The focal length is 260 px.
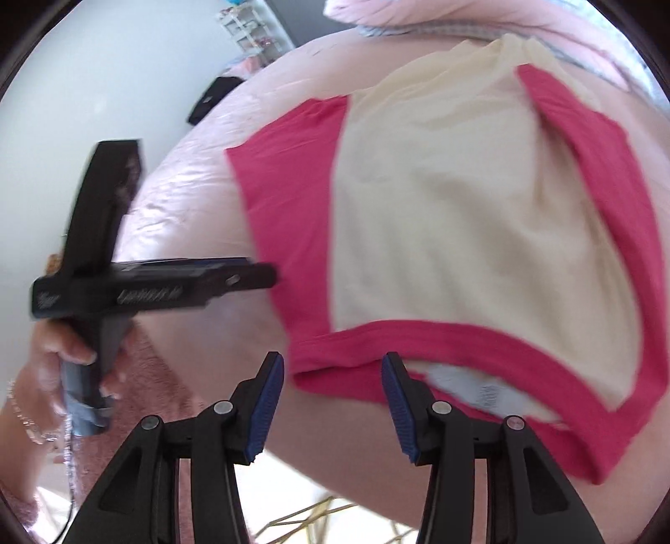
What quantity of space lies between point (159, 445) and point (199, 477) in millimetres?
21

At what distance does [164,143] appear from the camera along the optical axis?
1.34 meters

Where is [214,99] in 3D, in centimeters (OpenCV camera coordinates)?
(-82.6, -132.1, 129.7)

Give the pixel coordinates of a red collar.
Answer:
(418, 330)

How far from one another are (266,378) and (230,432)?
3.1cm

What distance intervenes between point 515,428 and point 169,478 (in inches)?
4.14

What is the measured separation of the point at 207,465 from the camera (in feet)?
0.16

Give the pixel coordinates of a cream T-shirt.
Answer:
[460,209]

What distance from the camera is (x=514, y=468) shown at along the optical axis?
0.04m

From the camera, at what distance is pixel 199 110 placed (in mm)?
1348

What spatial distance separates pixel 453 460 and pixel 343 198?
0.22m

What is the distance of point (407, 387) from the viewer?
3.45 inches

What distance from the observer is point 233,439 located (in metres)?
0.06

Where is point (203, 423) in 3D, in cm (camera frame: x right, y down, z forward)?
(-3.9, 4.0, 6.3)

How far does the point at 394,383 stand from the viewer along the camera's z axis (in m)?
0.09

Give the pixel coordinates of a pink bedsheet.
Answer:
[188,176]

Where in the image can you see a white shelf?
(255, 29)

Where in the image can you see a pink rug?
[154, 376]

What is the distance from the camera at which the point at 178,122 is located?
4.415ft
